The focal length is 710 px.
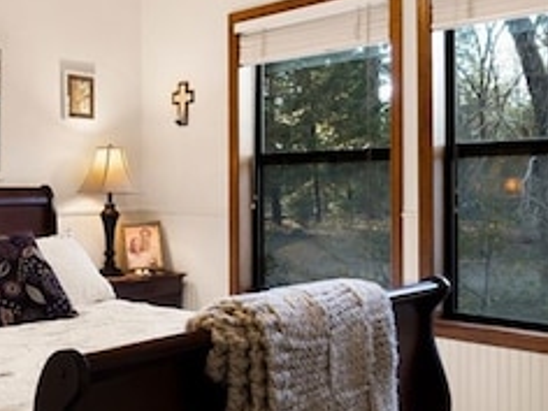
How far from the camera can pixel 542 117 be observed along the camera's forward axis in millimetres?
3090

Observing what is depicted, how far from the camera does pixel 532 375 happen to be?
2986 millimetres

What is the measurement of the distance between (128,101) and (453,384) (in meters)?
2.34

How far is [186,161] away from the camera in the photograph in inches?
159

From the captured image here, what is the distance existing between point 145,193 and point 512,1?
2.24 meters

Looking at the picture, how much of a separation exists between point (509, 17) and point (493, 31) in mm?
179

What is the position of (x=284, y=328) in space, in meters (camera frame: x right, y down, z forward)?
(0.01, 0.27, 1.58)

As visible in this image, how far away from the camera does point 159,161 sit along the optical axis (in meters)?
4.18

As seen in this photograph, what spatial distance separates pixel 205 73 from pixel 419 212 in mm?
1461

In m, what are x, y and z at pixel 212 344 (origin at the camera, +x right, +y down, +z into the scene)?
(-0.14, 0.30, 1.51)

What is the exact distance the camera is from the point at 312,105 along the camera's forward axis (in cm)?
376

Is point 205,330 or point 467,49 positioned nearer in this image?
point 205,330

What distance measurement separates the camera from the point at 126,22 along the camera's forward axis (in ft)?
13.6

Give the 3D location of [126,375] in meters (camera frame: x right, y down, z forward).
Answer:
(-0.29, 0.32, 1.34)

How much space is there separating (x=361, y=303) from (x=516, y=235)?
4.91 feet

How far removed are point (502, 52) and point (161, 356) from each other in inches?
91.9

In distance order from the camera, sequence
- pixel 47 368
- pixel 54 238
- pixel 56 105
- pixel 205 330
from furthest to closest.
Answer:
pixel 56 105 > pixel 54 238 > pixel 205 330 > pixel 47 368

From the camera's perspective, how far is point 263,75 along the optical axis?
155 inches

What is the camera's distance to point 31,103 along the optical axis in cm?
360

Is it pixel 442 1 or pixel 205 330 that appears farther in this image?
pixel 442 1

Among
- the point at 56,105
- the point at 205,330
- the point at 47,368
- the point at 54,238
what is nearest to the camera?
the point at 47,368

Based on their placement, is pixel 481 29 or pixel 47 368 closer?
pixel 47 368

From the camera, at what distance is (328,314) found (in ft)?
5.68
